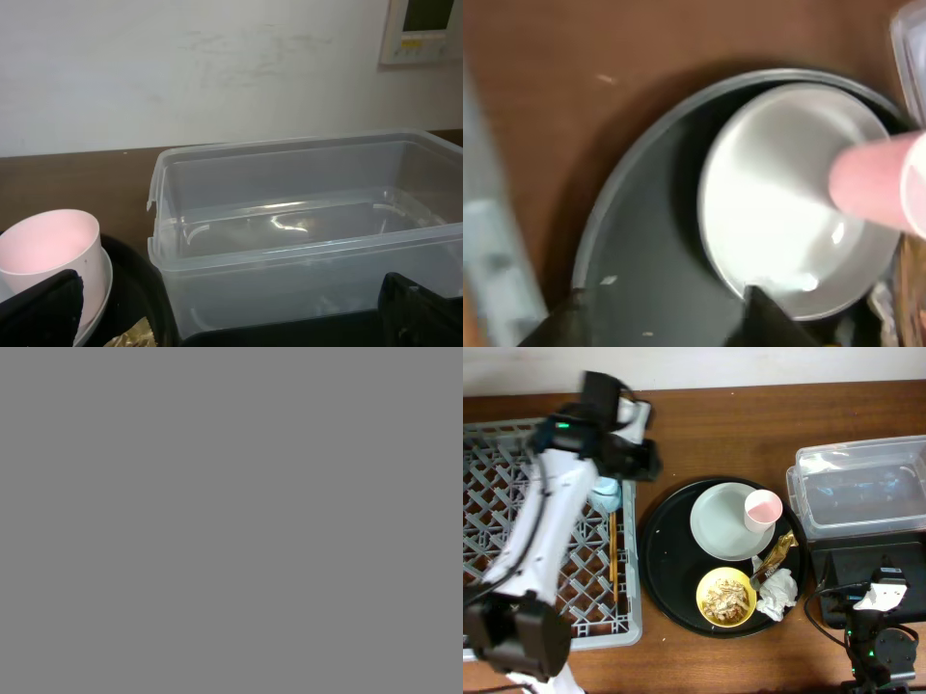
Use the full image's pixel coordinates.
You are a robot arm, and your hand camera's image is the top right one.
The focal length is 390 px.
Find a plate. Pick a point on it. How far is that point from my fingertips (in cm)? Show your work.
Where the fingertips would meet: at (666, 307), depth ~ 9.5 cm
Plate: at (777, 230), depth ~ 32.5 cm
Ahead = object depth - fingertip depth = 32.5 - 9.5 = 23.0 cm
Right of the fingertips ~ 9.0 cm
Down from the fingertips ~ 1.6 cm
Distance = sqrt(ahead**2 + right**2 + down**2) = sqrt(23.0**2 + 9.0**2 + 1.6**2) = 24.7 cm
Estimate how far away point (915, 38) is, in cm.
35.0
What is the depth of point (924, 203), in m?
0.273
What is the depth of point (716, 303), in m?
0.313
